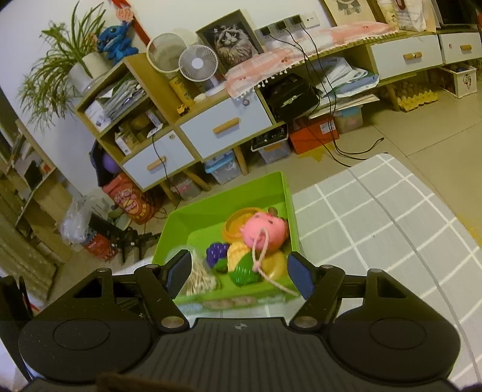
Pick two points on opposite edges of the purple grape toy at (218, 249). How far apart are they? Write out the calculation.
Actual span ≈ 4.3 cm
Opposite edges: (206, 259), (228, 243)
Span in pixels = sqrt((228 - 206)^2 + (259 - 243)^2) = 27 px
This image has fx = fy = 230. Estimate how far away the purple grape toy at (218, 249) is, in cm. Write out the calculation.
Depth = focal length * actual span / span in pixels = 230 * 4.3 / 27 = 36.6 cm
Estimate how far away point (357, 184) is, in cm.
34.5
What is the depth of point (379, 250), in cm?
24.9
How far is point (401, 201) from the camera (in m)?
0.27
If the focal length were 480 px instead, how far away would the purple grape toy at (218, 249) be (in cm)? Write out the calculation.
Depth = focal length * actual span / span in pixels = 480 * 4.3 / 27 = 76.4 cm
